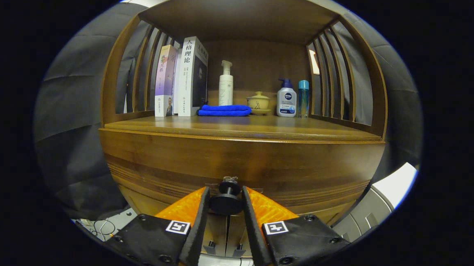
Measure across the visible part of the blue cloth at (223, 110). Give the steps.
Real span ≈ 13.2 cm
Opposite edges: (198, 110), (251, 110)
Span in pixels = 251 - 198 = 53 px
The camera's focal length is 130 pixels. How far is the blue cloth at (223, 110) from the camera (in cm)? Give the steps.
Distance from the camera = focal length × real span / span in pixels = 130 × 13.2 / 53 = 32.4 cm
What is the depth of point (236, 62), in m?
0.43
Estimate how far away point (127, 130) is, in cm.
17.2
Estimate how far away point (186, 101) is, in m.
0.30
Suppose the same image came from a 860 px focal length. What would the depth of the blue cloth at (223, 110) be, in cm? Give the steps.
Distance from the camera = focal length × real span / span in pixels = 860 × 13.2 / 53 = 214.2 cm
